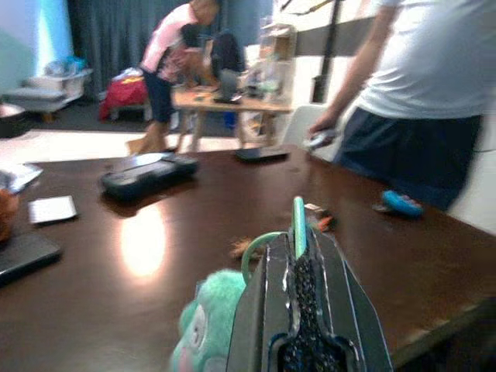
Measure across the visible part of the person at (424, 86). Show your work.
True span ≈ 38.3 cm
Edge pixels: (358, 51), (481, 118)
Apparent span = √((481 − 358)² + (118 − 51)²) = 140 px
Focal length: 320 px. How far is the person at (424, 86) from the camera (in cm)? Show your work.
Distance = focal length × true span ÷ apparent span = 320 × 38.3 ÷ 140 = 87.5 cm
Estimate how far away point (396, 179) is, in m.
0.916
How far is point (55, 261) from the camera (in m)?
0.418
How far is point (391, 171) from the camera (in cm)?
91.4
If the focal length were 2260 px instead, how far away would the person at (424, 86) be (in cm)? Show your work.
Distance = focal length × true span ÷ apparent span = 2260 × 38.3 ÷ 140 = 618.3 cm
